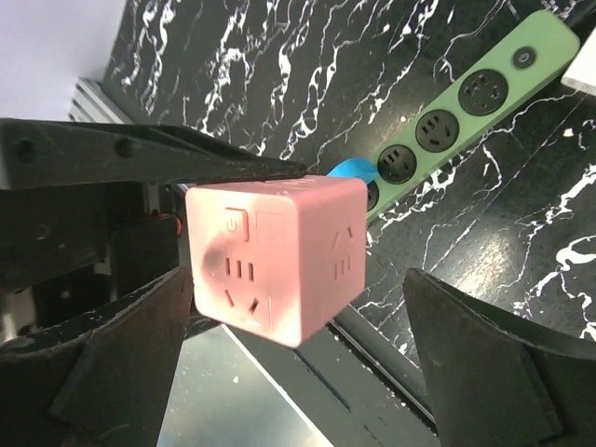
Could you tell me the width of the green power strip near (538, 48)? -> approx. 48 millimetres
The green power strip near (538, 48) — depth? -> approx. 269 millimetres
